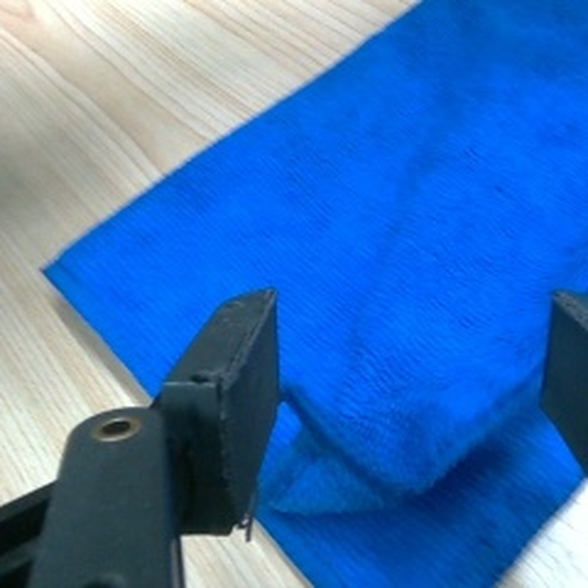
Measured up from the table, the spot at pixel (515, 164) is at 0.0 centimetres.
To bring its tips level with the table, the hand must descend 4.0 centimetres.
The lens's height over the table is 14.1 centimetres.
